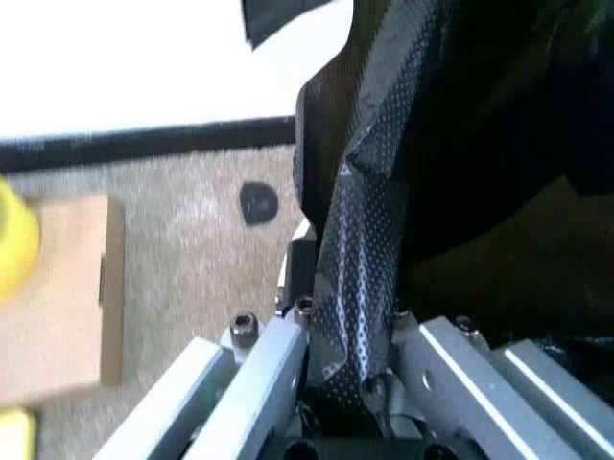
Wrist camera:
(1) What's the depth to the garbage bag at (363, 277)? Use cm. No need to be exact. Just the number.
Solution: 8
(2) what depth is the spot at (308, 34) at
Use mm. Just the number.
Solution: 416
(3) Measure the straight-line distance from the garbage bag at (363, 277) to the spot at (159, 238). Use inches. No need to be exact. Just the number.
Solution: 17
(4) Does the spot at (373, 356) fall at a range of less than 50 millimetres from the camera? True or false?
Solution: False.
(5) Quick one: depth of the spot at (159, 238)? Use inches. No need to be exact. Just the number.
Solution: 18
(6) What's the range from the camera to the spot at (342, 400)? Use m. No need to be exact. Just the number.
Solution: 0.08
